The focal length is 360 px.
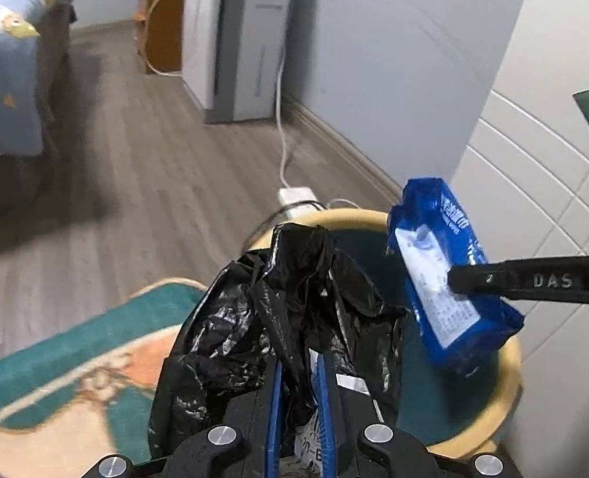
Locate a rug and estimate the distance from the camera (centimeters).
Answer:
[29, 429], 18.1 centimeters

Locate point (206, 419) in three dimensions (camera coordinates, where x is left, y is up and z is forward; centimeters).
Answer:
(3.3, -6.4, 11.5)

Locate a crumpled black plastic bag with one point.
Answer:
[279,324]

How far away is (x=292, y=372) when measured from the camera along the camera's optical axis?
118mm

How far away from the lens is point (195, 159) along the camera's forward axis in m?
0.92

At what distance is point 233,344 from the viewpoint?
0.14 meters

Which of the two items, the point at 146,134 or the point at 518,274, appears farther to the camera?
the point at 146,134

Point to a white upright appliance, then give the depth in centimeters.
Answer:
(238, 39), 92.8 centimeters

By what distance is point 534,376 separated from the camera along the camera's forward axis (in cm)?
38.9

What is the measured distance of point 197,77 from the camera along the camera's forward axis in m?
1.07

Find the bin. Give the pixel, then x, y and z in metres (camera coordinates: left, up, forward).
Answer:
[509, 394], at (-0.175, -0.122, 0.233)

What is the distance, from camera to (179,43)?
138.7 centimetres

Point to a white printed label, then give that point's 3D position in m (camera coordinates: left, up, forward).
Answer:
(311, 452), at (-0.006, -0.079, 0.115)

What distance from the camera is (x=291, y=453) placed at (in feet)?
0.37

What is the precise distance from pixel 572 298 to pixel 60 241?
80.0cm

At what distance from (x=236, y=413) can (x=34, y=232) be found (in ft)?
2.60

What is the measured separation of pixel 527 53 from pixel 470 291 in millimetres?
340

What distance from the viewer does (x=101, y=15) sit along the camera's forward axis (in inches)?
90.99

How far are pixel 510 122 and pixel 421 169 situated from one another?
356 millimetres

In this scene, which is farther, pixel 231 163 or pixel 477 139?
pixel 231 163

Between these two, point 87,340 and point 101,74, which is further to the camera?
point 101,74

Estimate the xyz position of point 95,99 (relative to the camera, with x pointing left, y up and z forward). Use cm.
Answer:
(78.5, 57.5, 119.2)
